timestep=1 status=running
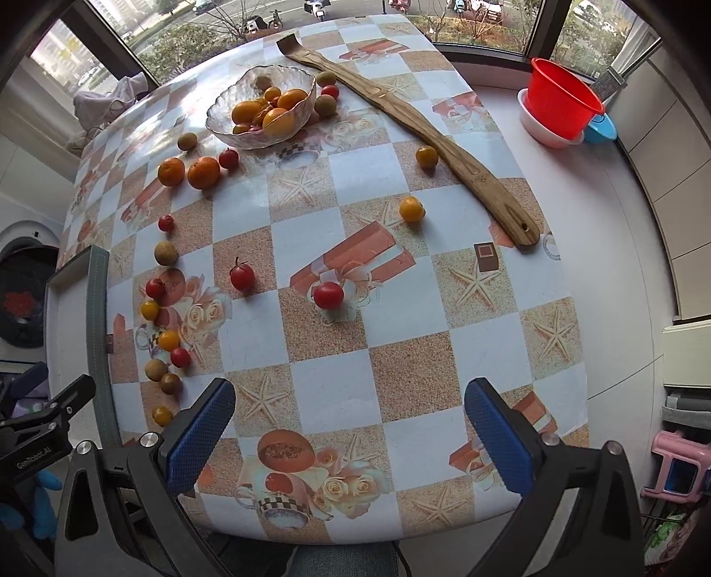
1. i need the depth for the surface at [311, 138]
10.0 inches.
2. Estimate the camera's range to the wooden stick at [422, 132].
9.0 inches.
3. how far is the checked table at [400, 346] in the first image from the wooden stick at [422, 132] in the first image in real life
8.2 inches.
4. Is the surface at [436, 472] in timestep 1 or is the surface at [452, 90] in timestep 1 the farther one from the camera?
The surface at [452, 90] in timestep 1.
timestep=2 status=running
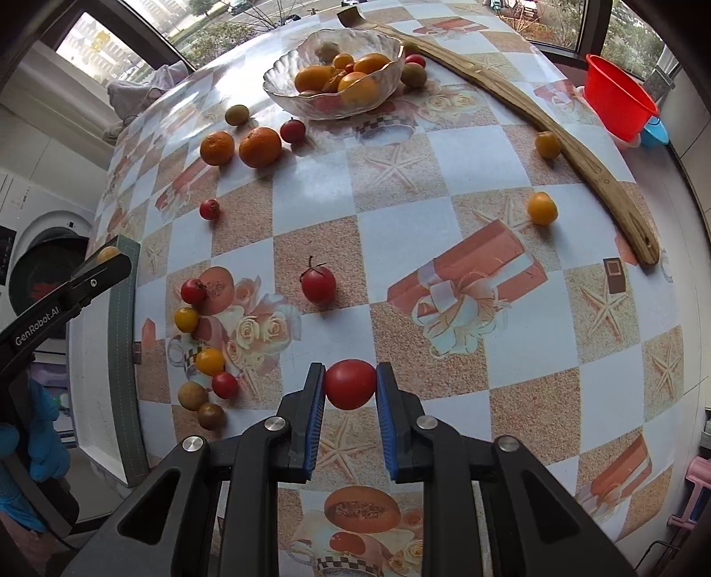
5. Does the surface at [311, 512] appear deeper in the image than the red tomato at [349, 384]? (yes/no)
Yes.
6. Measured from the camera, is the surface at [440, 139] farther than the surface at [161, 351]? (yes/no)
No.
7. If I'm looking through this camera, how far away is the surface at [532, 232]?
5.8 inches.
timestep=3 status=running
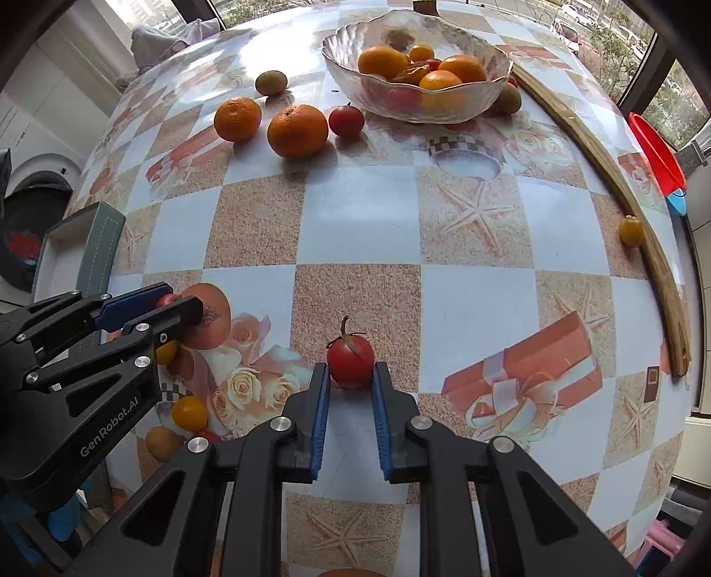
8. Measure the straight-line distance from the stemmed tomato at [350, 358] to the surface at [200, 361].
3.8 inches.
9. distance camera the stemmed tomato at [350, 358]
4.5 inches.
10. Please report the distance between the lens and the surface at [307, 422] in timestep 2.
3.0 inches.
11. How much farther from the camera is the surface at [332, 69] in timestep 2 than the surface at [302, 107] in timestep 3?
2.3 inches.
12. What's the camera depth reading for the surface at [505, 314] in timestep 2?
5.8 inches.
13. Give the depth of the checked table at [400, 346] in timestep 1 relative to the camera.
8.3 inches.
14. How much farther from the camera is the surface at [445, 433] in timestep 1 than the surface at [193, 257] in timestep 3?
1.3 inches.
